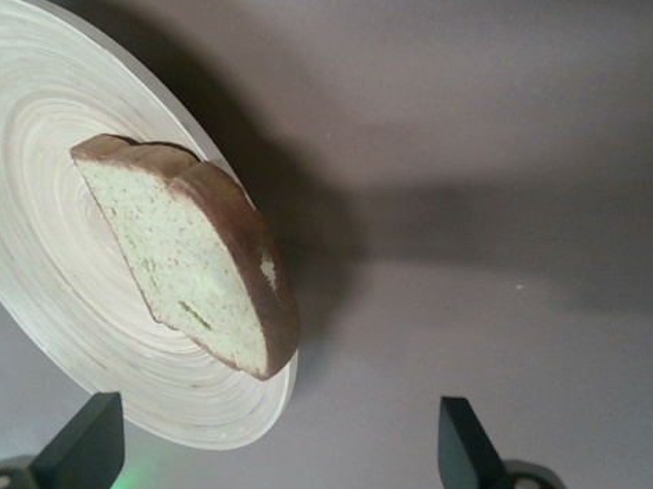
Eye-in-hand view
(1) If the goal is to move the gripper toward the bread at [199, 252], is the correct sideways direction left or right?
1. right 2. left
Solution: 2.
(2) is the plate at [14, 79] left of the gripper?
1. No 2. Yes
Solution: 2.
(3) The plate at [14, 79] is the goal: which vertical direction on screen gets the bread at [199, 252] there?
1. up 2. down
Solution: 1.
